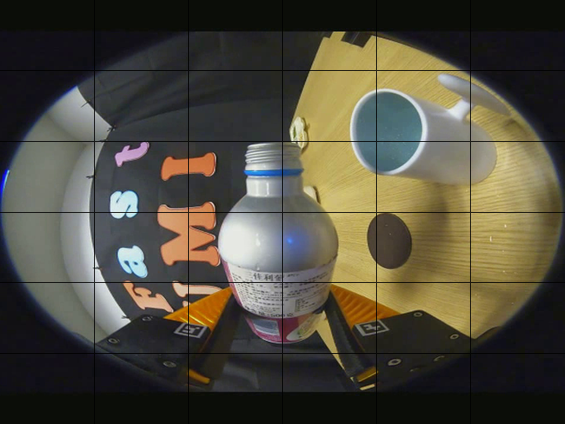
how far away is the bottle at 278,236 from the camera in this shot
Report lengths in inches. 3.1
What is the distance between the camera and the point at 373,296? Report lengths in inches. 8.4
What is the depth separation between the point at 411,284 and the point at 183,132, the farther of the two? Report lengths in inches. 18.7
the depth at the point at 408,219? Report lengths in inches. 6.2
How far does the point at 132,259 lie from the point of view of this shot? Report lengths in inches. 24.1
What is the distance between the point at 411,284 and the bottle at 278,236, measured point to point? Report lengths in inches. 6.4
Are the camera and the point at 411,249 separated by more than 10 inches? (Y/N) N
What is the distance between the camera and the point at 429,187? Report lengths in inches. 4.9
